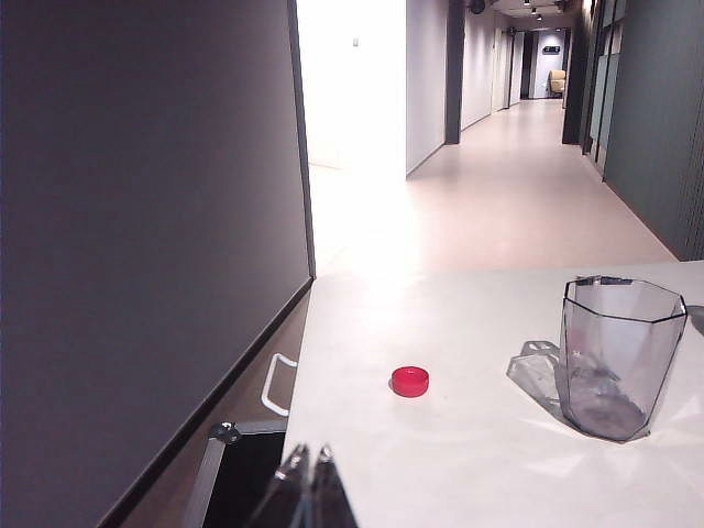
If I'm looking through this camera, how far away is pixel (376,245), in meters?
3.29 metres
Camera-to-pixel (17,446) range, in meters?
0.91 metres
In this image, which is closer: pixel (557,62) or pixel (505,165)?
Pixel (505,165)
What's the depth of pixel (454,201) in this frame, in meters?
4.35 metres
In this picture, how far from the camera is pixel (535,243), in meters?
3.21 metres
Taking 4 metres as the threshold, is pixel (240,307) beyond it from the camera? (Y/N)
N
